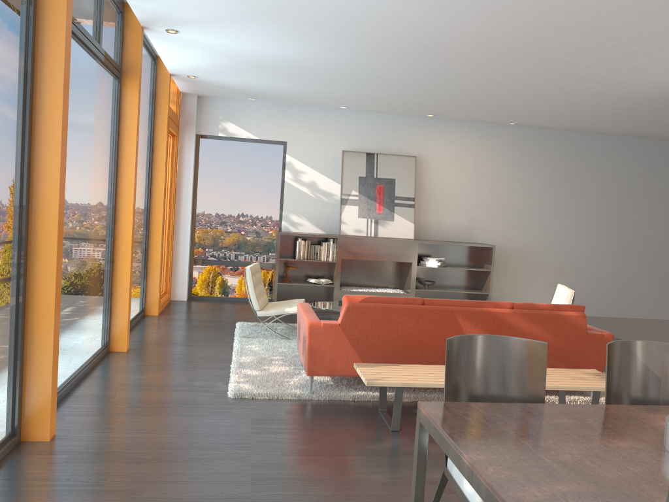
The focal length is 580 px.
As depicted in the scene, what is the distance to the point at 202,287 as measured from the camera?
9.17m

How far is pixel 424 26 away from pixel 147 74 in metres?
3.65

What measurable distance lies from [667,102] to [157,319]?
6.98 metres

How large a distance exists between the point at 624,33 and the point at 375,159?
4.72 metres

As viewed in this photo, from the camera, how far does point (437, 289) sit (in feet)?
29.7

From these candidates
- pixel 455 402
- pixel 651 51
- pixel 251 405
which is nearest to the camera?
pixel 455 402

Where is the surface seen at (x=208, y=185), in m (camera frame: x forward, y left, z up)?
(9.08, 1.97, 0.94)

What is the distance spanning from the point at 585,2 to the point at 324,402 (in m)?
3.59

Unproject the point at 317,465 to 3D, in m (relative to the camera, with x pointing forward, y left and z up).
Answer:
(3.41, 0.10, -1.29)

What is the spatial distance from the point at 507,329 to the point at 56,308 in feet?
10.9

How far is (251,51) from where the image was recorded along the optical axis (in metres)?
6.15

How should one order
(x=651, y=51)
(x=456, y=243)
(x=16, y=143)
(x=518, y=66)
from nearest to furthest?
(x=16, y=143) → (x=651, y=51) → (x=518, y=66) → (x=456, y=243)

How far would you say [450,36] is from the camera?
5227mm

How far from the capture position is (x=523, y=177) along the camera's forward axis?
9.75 m

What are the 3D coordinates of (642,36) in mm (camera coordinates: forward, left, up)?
(4910, -2611, 1771)

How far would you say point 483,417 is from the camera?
231cm

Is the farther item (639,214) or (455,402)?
(639,214)

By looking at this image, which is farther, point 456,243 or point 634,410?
point 456,243

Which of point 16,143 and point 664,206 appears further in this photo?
point 664,206

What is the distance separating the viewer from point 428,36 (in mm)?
5285

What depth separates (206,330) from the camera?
691 centimetres

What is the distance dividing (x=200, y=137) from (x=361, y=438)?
250 inches

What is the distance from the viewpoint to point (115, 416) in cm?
398
